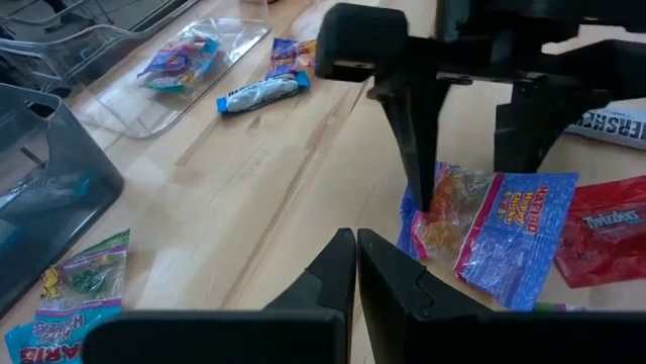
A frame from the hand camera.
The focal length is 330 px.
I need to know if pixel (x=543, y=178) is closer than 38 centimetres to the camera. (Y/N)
Y.
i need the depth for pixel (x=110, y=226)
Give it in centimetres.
25.6 centimetres.
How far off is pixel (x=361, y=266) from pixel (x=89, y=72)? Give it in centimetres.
48.7 centimetres.
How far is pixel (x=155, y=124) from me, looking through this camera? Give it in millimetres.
332 millimetres.
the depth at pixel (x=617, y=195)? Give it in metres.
0.184 metres.
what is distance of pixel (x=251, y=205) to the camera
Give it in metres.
0.243 metres.
